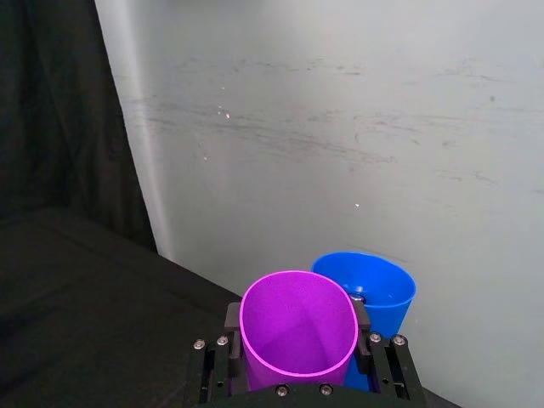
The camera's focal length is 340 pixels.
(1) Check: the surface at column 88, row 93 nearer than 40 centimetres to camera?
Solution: no
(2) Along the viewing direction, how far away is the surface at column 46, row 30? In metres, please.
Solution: 0.703 metres
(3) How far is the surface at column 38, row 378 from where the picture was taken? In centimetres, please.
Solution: 34.4 centimetres
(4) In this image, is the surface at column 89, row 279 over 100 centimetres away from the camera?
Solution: no
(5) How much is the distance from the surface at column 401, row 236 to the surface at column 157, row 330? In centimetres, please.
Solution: 43.5 centimetres
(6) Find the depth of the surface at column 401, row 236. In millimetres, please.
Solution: 605 millimetres
